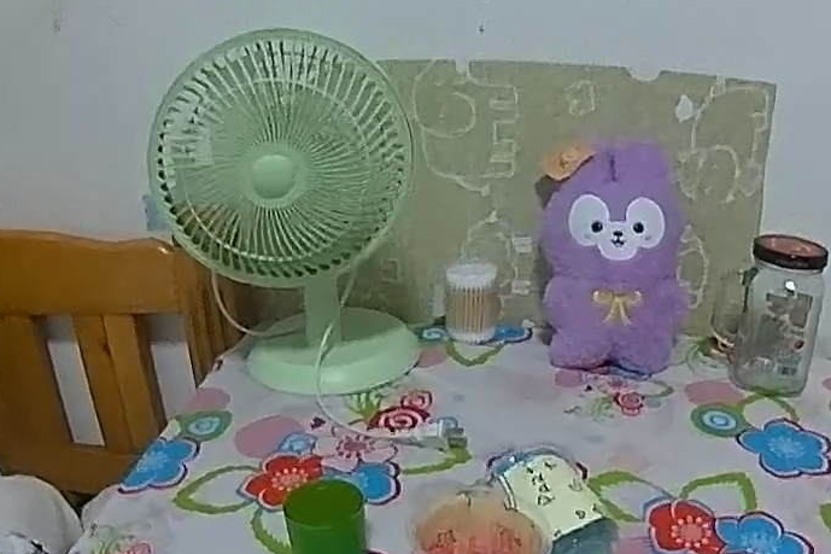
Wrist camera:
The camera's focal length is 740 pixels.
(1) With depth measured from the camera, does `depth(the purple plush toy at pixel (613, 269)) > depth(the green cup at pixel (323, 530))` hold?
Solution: Yes
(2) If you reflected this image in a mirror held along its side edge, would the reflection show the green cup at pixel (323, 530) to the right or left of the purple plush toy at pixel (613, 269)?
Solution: Right
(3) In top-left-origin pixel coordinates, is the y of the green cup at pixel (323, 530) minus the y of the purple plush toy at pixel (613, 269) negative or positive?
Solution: Positive
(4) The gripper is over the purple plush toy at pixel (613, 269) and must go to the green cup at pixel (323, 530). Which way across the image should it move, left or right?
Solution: Left
